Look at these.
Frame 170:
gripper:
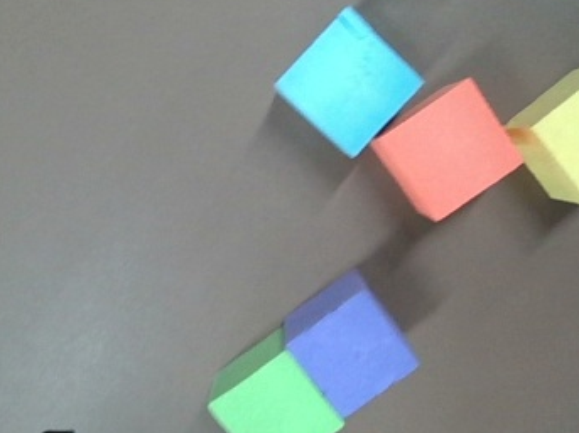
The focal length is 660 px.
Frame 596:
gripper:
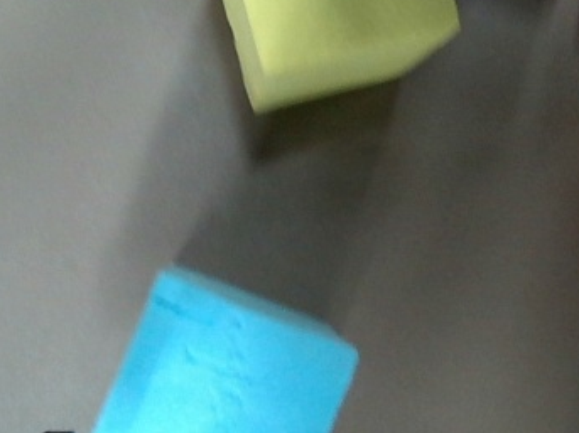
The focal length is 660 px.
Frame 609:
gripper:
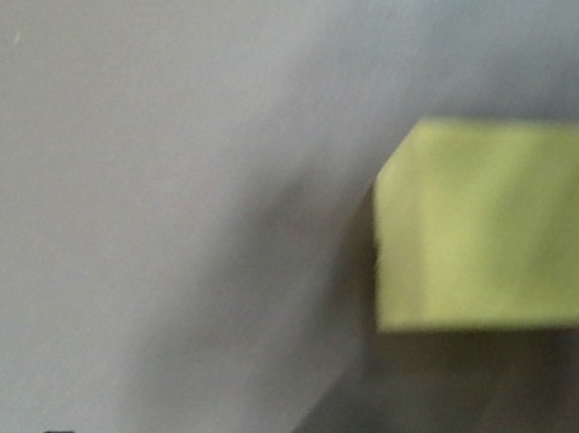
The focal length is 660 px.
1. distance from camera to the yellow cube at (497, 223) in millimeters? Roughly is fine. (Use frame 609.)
192mm
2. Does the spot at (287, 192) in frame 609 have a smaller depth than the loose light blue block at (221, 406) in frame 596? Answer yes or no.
no
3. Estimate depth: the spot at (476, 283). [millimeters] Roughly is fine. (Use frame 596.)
251mm
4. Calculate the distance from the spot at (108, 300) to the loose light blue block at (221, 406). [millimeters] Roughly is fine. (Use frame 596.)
76mm
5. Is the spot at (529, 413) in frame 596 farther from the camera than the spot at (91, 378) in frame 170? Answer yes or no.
no
